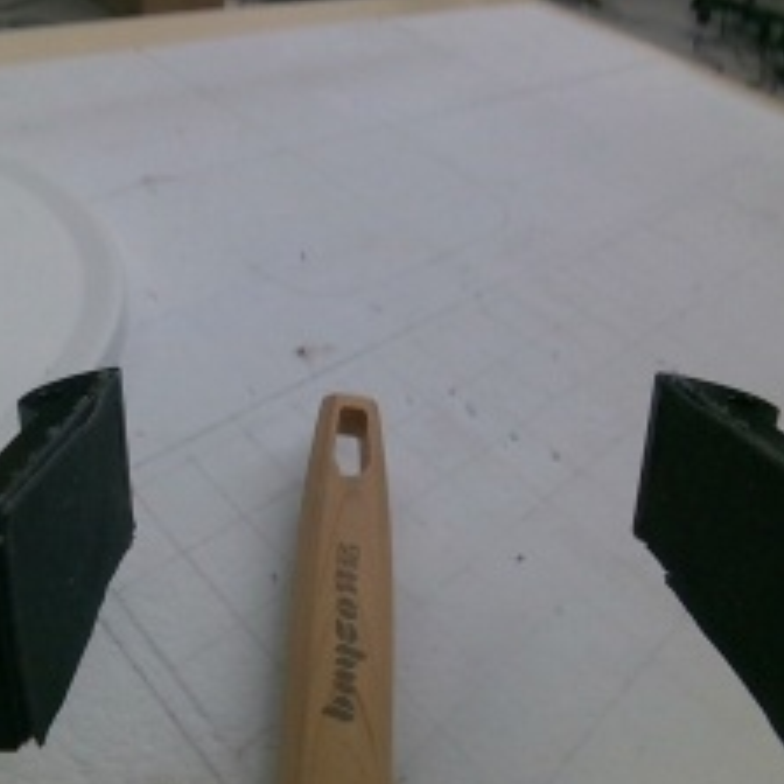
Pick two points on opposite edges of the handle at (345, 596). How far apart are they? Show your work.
Physical size ≈ 2.2 cm
Edges: (292, 596), (390, 596)
Apparent size = 390 - 292 = 98 px
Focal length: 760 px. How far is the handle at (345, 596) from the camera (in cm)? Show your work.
Depth = focal length × physical size / apparent size = 760 × 2.2 / 98 = 17.1 cm
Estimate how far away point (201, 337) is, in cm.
25.6
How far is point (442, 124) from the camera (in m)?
0.42
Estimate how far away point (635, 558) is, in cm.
21.8
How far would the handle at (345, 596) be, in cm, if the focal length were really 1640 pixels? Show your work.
Depth = focal length × physical size / apparent size = 1640 × 2.2 / 98 = 36.8 cm
